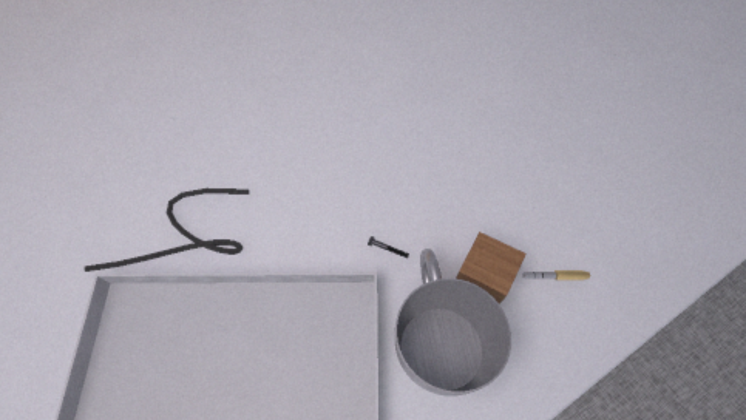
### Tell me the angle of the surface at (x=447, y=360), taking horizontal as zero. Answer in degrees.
0

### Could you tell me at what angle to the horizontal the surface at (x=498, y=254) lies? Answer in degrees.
0

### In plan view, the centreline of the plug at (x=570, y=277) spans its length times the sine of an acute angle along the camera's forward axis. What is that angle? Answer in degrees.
0

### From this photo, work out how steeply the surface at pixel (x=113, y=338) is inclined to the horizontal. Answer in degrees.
0

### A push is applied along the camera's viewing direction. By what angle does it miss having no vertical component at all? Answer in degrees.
62

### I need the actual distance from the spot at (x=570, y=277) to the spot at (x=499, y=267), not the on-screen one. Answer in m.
0.08

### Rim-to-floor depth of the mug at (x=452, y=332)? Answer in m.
0.07

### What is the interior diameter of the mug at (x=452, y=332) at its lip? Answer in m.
0.08

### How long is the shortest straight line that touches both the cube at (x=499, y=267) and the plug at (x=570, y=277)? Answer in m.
0.01

